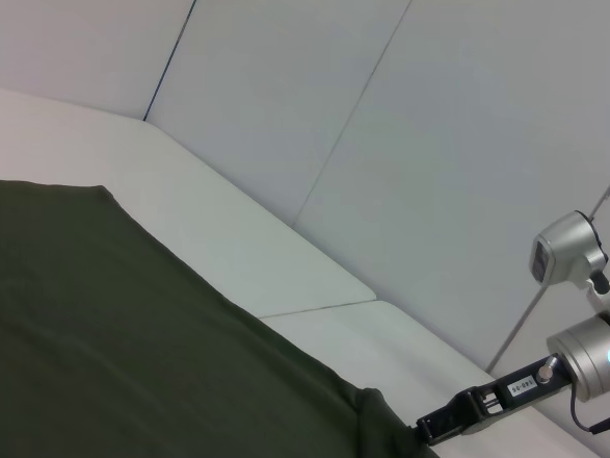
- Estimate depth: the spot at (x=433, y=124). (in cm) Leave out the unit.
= 92.6
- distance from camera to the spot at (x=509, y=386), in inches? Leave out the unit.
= 21.9
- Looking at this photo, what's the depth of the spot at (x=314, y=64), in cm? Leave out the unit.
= 102.7
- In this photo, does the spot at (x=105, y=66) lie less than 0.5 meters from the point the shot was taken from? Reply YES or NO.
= NO
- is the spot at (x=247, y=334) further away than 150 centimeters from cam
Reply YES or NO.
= NO
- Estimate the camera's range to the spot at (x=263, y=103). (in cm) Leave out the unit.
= 107.5
